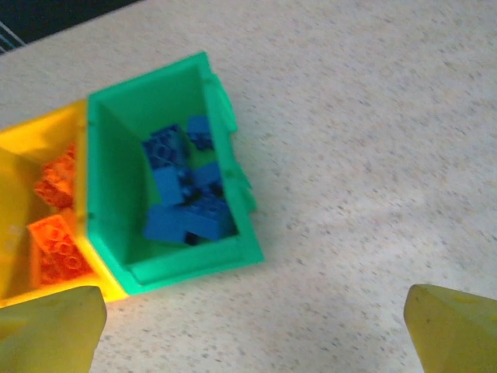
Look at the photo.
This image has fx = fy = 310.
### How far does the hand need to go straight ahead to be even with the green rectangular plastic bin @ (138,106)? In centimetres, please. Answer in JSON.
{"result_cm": 23.0}

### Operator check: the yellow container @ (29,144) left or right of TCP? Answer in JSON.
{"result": "left"}

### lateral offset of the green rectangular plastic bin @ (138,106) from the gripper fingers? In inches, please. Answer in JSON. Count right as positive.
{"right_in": -4.3}

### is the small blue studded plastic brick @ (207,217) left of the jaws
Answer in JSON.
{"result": true}

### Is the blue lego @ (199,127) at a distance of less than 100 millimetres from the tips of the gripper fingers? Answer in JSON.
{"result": false}

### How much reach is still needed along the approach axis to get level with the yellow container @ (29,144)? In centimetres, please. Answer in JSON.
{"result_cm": 22.5}

